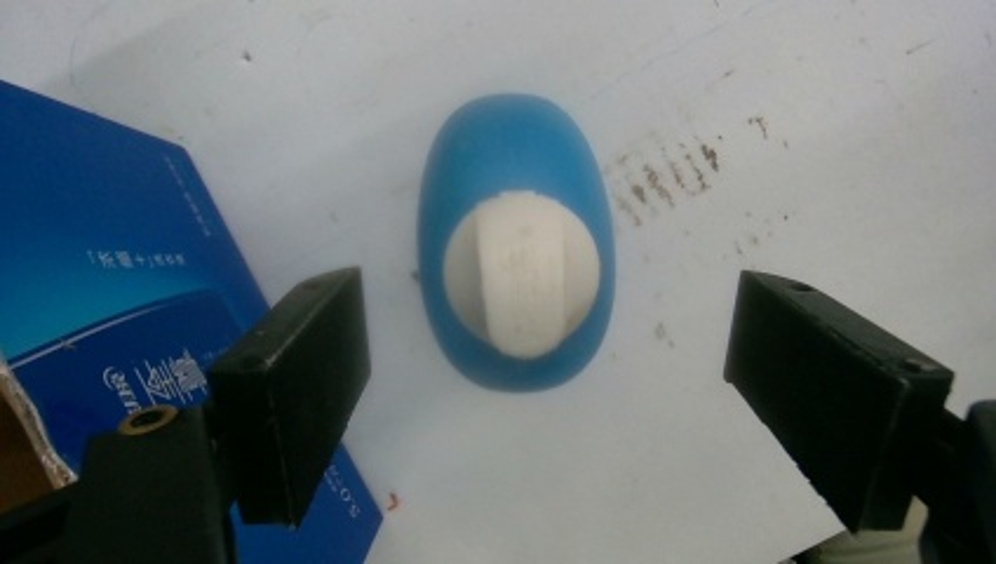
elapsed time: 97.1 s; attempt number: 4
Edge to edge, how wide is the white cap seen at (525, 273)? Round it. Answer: about 3 cm
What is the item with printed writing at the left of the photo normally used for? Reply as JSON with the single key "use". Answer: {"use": "packaging and holding a product"}
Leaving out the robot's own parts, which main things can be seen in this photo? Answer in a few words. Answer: Blue oval object with white round top, blue printed box, marked white surface
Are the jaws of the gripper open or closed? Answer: The gripper is open, with a wide gap between its jaws.
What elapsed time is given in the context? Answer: The elapsed time given is 97.1 s.
